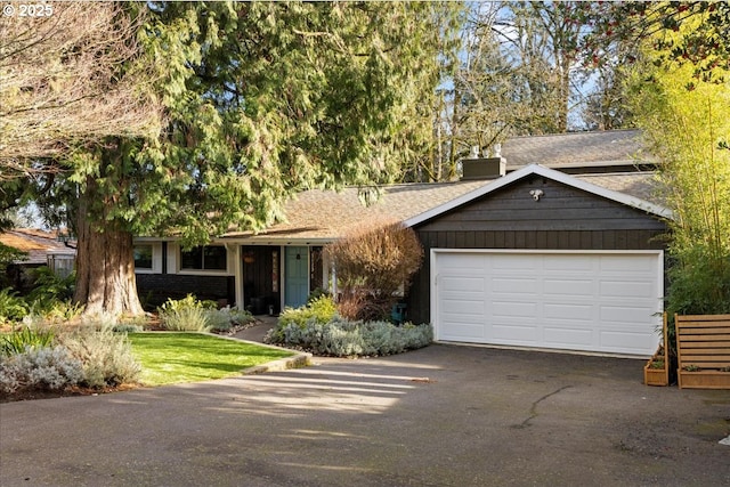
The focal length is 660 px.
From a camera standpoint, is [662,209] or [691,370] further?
[662,209]

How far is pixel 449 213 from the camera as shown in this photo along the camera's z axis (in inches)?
569

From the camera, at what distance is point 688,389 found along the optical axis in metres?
9.31

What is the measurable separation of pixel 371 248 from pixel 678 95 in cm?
646

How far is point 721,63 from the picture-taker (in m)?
6.34

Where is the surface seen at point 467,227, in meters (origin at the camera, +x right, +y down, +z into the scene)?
(2.19, -0.34, 14.22)

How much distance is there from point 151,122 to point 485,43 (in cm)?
1701

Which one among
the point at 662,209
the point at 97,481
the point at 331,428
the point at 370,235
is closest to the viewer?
the point at 97,481

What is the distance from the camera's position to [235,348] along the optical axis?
1259 cm

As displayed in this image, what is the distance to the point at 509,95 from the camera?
2633 cm

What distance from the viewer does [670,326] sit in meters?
10.2

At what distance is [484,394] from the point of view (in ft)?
29.6

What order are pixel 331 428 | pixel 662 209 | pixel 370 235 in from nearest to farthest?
pixel 331 428 < pixel 662 209 < pixel 370 235

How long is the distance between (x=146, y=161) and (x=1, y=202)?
5.27m

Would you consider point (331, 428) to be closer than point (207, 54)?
Yes

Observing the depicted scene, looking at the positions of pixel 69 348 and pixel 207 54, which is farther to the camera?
pixel 207 54

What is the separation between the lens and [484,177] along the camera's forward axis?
63.5 ft

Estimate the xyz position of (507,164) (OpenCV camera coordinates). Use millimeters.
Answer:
(4646, -2575, 21672)

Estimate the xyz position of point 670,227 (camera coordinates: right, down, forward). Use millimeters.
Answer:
(5322, -279, 11555)

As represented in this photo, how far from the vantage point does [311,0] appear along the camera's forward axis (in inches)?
591

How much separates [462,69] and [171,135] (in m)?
15.1

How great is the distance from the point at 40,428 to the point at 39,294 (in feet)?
44.3

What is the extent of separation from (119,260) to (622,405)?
503 inches
